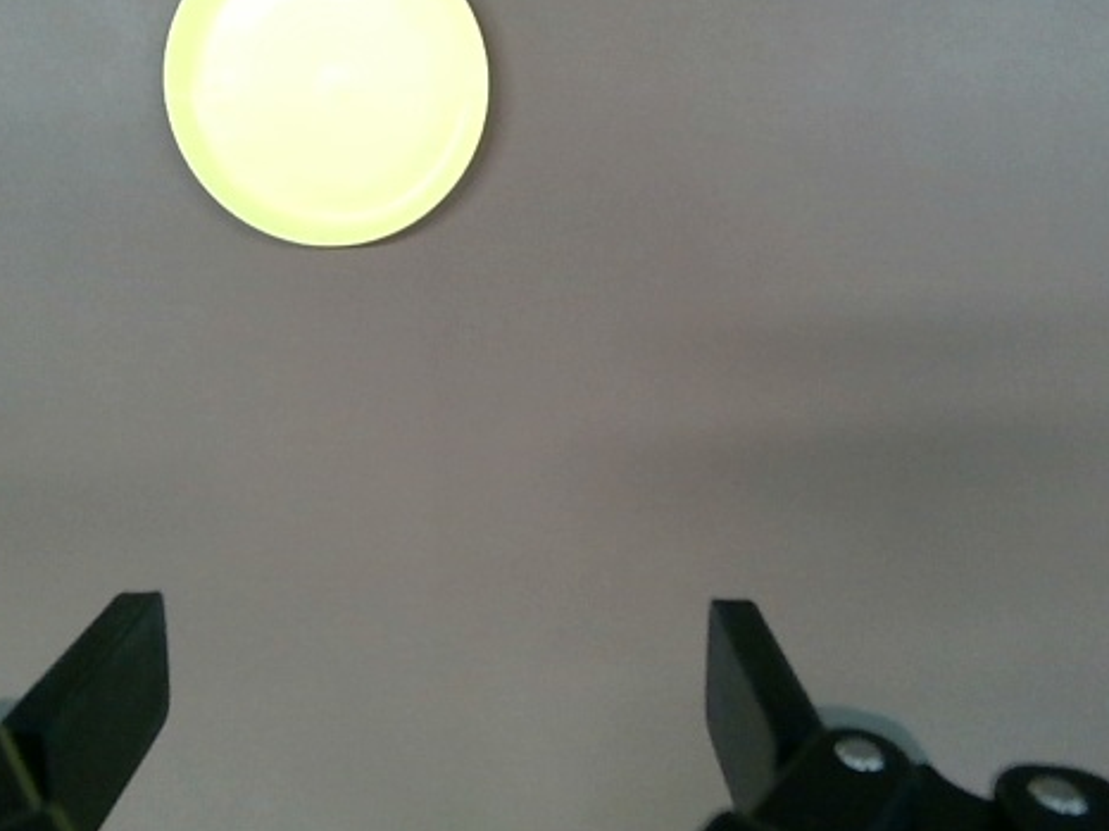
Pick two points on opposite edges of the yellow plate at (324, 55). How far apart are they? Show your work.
Actual span: about 18.2 cm
Opposite edges: (165, 79), (486, 79)
Span in the image = 486 - 165 = 321 px
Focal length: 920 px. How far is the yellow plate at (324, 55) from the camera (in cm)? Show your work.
Distance from the camera = focal length * actual span / span in the image = 920 * 18.2 / 321 = 52.2 cm
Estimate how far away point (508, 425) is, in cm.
56.9
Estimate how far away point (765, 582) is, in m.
0.59
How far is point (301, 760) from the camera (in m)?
0.60
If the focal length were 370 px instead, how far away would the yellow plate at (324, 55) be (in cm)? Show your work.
Distance from the camera = focal length * actual span / span in the image = 370 * 18.2 / 321 = 21.0 cm
